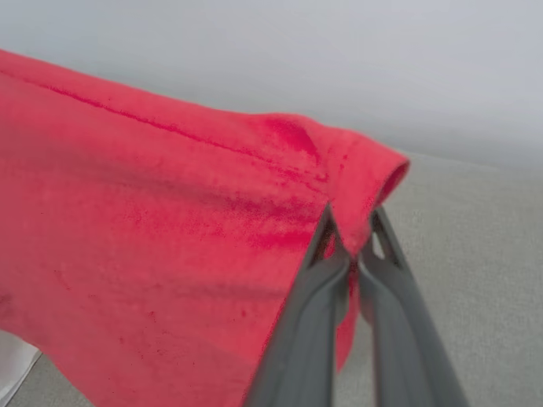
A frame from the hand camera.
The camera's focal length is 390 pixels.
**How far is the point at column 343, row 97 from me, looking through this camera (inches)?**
about 22.0 inches

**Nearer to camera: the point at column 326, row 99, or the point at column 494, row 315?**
the point at column 494, row 315

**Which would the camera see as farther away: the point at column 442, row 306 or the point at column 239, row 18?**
the point at column 239, row 18

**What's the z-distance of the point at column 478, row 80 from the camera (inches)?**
about 18.1 inches

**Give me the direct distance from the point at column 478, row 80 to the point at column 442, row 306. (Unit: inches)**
about 12.2 inches

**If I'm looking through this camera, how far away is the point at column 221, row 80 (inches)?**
about 24.3 inches

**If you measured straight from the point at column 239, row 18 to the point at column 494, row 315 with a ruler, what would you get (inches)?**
about 18.3 inches

